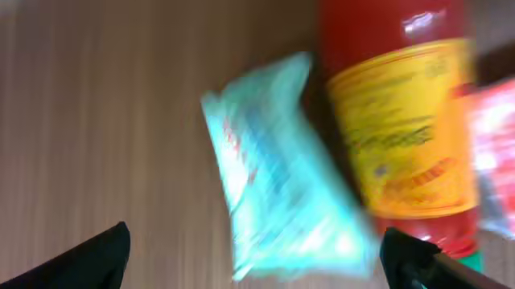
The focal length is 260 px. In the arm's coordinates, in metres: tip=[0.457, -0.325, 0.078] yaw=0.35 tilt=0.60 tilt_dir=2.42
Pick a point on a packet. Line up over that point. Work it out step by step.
Packet: pixel (301, 229)
Where the gripper would land: (284, 214)
Offset right in the picture ≈ 0.010 m
Offset up in the picture ≈ -0.008 m
Picture right, in the arm's axes = (cos(yaw), sin(yaw)) = (cos(0.35), sin(0.35)) = (0.939, 0.343)
Picture up, in the arm's axes = (-sin(yaw), cos(yaw)) = (-0.343, 0.939)
Move = offset right × picture right + offset up × picture up = 0.010 × (0.939, 0.343) + (-0.008) × (-0.343, 0.939) = (0.012, -0.004) m
New position = tip + move = (0.457, -0.325) + (0.012, -0.004) = (0.469, -0.329) m
Distance to move = √(0.012² + (-0.004)²) = 0.013 m
Lined up before moving (within 0.02 m)? 0.013 < 0.02, so yes
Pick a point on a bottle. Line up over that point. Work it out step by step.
Bottle: pixel (396, 59)
Where the gripper would land: (284, 214)
Offset right in the picture ≈ 0.055 m
Offset up in the picture ≈ 0.074 m
Picture right, in the arm's axes = (cos(yaw), sin(yaw)) = (cos(0.35), sin(0.35)) = (0.939, 0.343)
Picture up, in the arm's axes = (-sin(yaw), cos(yaw)) = (-0.343, 0.939)
Move = offset right × picture right + offset up × picture up = 0.055 × (0.939, 0.343) + 0.074 × (-0.343, 0.939) = (0.026, 0.088) m
New position = tip + move = (0.457, -0.325) + (0.026, 0.088) = (0.483, -0.237) m
Distance to move = √(0.026² + 0.088²) = 0.092 m
Lined up before moving (within 0.02 m)? 0.092 ≥ 0.02, so no
